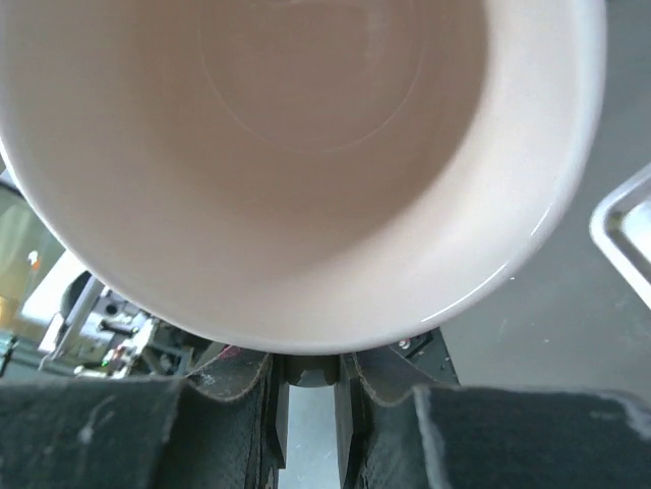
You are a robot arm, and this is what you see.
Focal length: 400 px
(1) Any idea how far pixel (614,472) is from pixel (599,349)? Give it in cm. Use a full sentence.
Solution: From pixel (614,472) to pixel (599,349) it is 35.5cm.
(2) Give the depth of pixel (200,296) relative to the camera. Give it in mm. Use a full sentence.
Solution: In camera coordinates, pixel (200,296) has a depth of 85mm.
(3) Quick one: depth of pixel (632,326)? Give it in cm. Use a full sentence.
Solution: Pixel (632,326) has a depth from the camera of 30.5cm.
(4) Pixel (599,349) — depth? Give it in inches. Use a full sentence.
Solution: The camera sees pixel (599,349) at a depth of 12.5in.
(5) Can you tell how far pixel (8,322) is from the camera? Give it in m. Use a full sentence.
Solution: The camera sees pixel (8,322) at a depth of 3.903m.
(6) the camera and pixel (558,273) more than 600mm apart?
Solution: No.
